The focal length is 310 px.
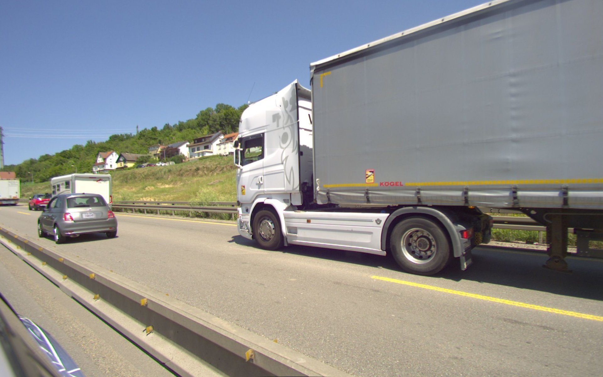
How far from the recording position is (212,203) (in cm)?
1633

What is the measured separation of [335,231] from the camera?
20.5ft

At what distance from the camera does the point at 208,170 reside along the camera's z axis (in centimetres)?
7311

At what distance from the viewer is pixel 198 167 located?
7773 centimetres

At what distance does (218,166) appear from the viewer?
72.5m

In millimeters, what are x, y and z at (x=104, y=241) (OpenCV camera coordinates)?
(-6028, 1650, 9823)

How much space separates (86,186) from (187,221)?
8085mm

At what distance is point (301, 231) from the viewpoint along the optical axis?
6871mm

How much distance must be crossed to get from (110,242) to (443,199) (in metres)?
9.38

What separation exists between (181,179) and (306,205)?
2916 inches

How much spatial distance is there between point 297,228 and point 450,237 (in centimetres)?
312

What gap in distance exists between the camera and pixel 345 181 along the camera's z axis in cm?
696

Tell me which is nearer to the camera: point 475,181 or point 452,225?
point 475,181

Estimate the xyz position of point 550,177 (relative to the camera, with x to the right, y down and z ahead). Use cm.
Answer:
(332, -13, 410)

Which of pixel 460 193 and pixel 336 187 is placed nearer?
pixel 460 193

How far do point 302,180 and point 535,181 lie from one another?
4078mm

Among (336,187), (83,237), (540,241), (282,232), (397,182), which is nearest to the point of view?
(540,241)

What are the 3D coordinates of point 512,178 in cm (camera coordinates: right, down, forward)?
(299, -12, 435)

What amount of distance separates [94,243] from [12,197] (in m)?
50.7

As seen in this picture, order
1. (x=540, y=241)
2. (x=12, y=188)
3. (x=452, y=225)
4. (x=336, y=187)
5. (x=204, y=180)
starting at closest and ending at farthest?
(x=540, y=241)
(x=452, y=225)
(x=336, y=187)
(x=12, y=188)
(x=204, y=180)

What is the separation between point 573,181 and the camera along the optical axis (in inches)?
157

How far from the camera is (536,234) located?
14.1ft
